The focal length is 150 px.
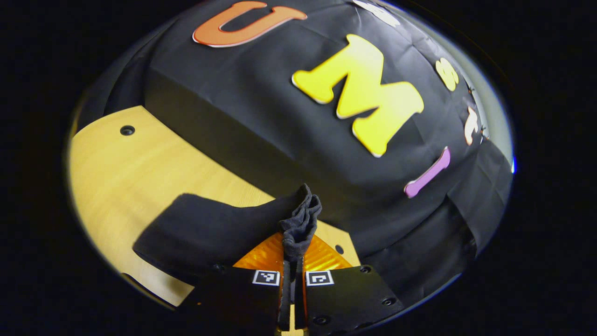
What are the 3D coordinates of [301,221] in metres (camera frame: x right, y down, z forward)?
(0.004, 0.048, 0.116)

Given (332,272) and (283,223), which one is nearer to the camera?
(332,272)

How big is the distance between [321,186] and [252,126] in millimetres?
269

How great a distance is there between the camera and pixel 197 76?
238 millimetres

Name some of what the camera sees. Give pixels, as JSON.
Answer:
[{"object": "jeans", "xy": [210, 228]}]

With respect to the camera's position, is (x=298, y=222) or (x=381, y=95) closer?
(x=298, y=222)

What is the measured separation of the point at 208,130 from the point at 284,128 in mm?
210

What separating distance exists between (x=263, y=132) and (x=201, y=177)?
211 mm

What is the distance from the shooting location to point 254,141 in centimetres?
36.3

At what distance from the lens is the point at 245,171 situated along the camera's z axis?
16.28 inches

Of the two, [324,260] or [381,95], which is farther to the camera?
[381,95]

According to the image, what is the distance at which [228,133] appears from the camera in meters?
0.348

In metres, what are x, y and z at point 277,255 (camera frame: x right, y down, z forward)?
(-0.013, 0.066, 0.086)

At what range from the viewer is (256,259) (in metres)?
0.080

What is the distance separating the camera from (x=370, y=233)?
1.848 ft

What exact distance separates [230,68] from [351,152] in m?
0.392

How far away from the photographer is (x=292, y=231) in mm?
106

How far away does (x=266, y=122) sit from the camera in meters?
0.337
